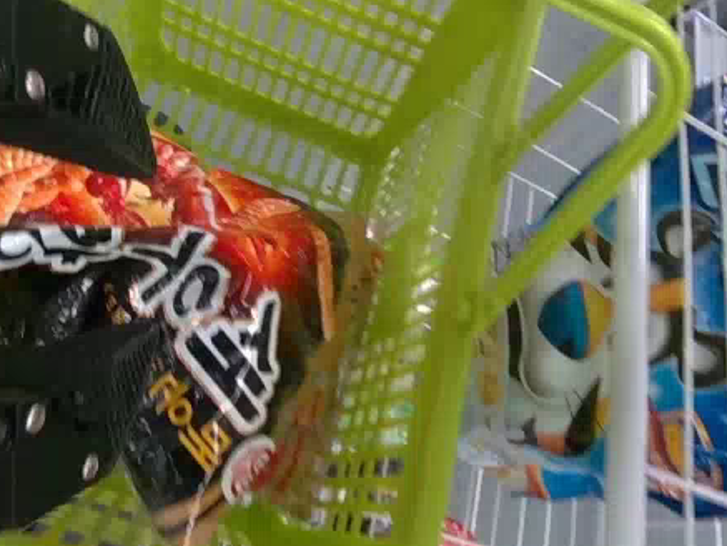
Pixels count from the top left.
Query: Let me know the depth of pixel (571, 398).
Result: roughly 0.411m
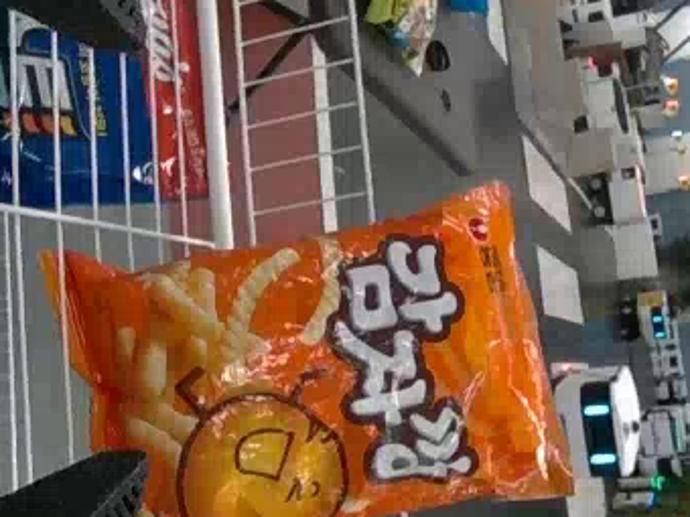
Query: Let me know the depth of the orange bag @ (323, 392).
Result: roughly 0.367m
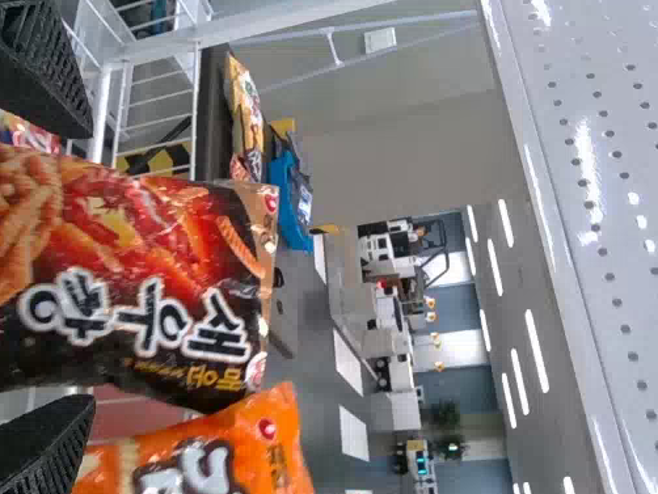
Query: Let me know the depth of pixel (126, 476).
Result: roughly 0.255m
